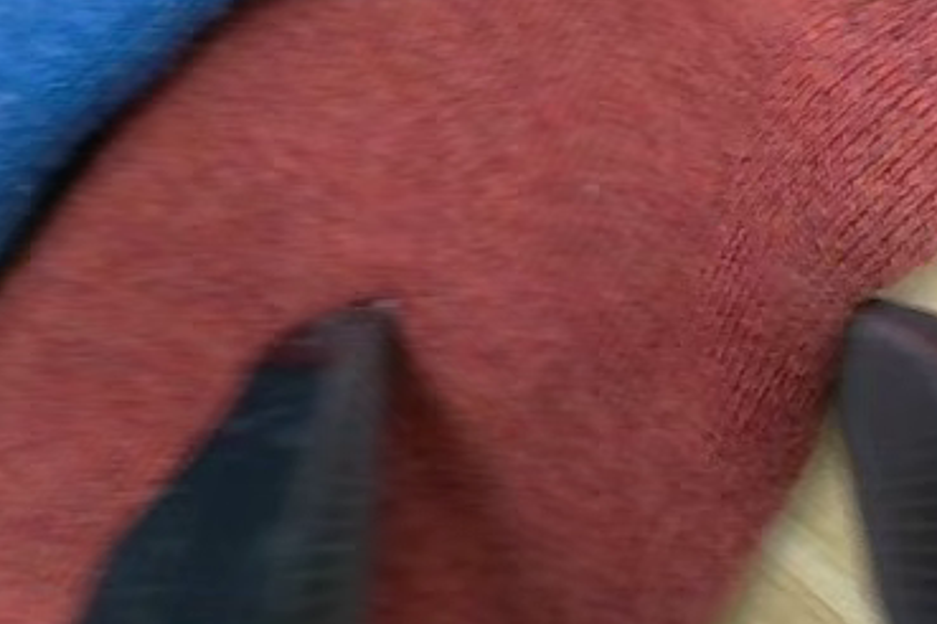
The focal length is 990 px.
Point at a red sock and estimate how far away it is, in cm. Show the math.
Location: (646, 79)
Opposite edges: (132, 119), (738, 568)
Apparent size = sqrt((738 - 132)**2 + (568 - 119)**2) = 754 px
Physical size ~ 7.6 cm
Distance = focal length * physical size / apparent size = 990 * 7.6 / 754 = 10.0 cm
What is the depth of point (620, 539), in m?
0.092
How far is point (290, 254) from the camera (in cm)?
10.0
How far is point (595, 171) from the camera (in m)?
0.101
